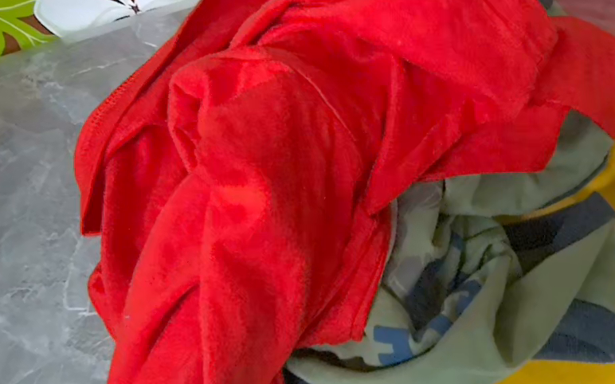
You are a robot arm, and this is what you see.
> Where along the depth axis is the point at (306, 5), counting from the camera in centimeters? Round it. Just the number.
24
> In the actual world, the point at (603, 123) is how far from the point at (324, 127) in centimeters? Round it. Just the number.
15
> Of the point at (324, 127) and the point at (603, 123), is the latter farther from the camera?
Yep.
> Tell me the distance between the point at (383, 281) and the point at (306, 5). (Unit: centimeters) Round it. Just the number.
12
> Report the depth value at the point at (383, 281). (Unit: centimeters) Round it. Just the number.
23
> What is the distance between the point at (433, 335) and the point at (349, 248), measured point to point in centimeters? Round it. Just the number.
5
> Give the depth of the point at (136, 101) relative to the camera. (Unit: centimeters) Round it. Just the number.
32
